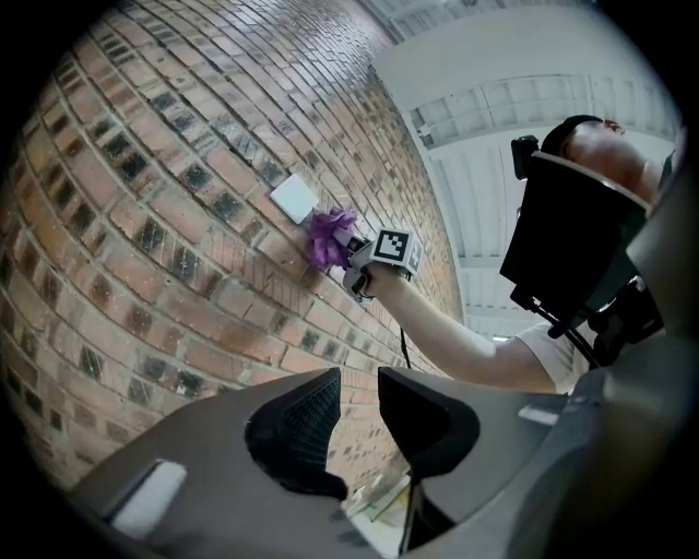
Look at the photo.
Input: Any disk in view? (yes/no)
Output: No
Input: Depth estimate for the surface at (218, 360), please. A rough figure will do.
Output: 0.23 m
Input: which one is more distant the surface at (204, 245) or the surface at (350, 394)
Output: The surface at (350, 394)
Input: Do you have the cloth in sight? (yes/no)
Output: Yes
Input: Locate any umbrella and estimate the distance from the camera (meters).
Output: Not found
